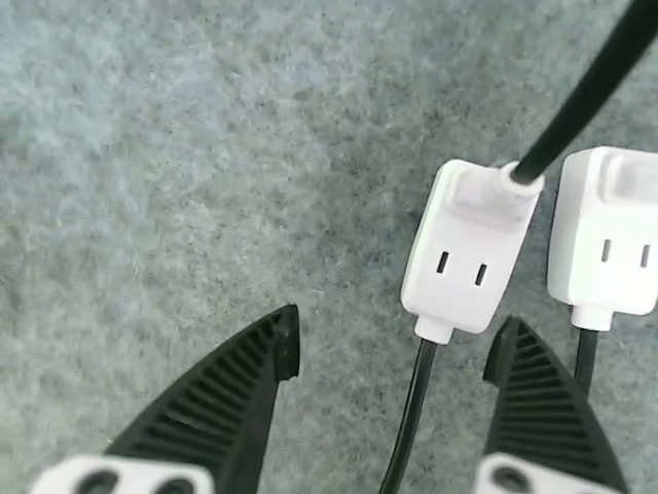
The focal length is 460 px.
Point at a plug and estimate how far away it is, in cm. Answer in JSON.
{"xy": [484, 190], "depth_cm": 12.3}
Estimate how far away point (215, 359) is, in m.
0.102
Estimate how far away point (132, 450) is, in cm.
7.8
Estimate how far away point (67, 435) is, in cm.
16.7
